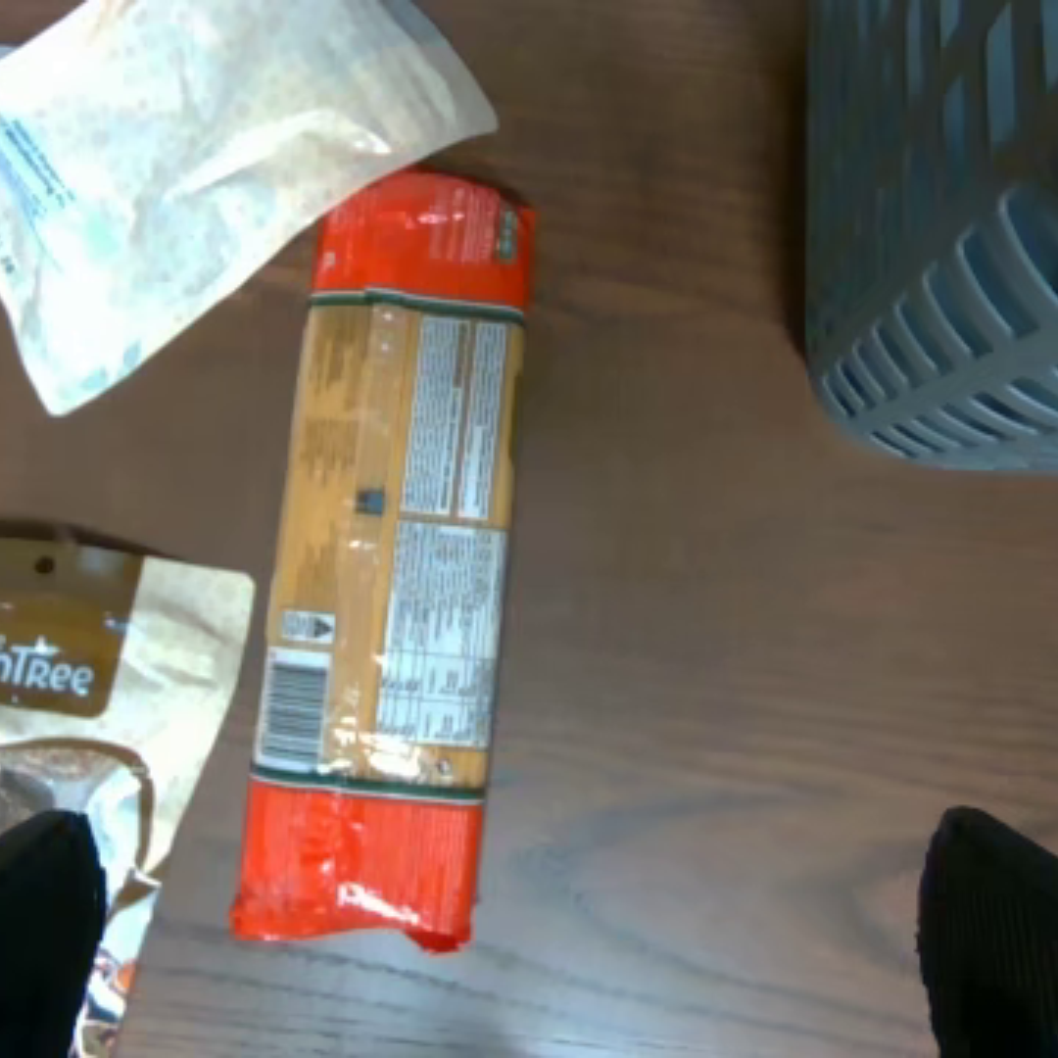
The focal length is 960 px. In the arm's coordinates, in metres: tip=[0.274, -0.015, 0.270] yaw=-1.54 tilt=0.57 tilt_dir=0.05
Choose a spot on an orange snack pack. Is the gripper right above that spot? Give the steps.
Orange snack pack: pixel (389, 559)
Going straight down, the gripper lands at: (484, 699)
Offset right in the image ≈ -0.035 m
Offset up in the image ≈ 0.050 m
Image right, in the arm's axes = (cos(yaw), sin(yaw)) = (cos(-1.54), sin(-1.54)) = (0.031, -1.000)
Image up, in the arm's axes = (-sin(yaw), cos(yaw)) = (1.000, 0.031)
Move = offset right × image right + offset up × image up = -0.035 × (0.031, -1.000) + 0.050 × (1.000, 0.031) = (0.049, 0.037) m
Goal = tip + move = (0.274, -0.015) + (0.049, 0.037) = (0.323, 0.022) m
Distance to move = √(0.049² + 0.037²) = 0.061 m
Lined up (within 0.02 m)? 0.061 ≥ 0.02, so no
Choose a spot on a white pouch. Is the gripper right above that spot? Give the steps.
White pouch: pixel (171, 192)
Going straight down, the gripper lands at: (484, 699)
Offset right in the image ≈ -0.122 m
Offset up in the image ≈ 0.191 m
Image right, in the arm's axes = (cos(yaw), sin(yaw)) = (cos(-1.54), sin(-1.54)) = (0.031, -1.000)
Image up, in the arm's axes = (-sin(yaw), cos(yaw)) = (1.000, 0.031)
Move = offset right × image right + offset up × image up = -0.122 × (0.031, -1.000) + 0.191 × (1.000, 0.031) = (0.187, 0.128) m
Goal = tip + move = (0.274, -0.015) + (0.187, 0.128) = (0.461, 0.113) m
Distance to move = √(0.187² + 0.128²) = 0.227 m
Lined up (within 0.02 m)? 0.227 ≥ 0.02, so no
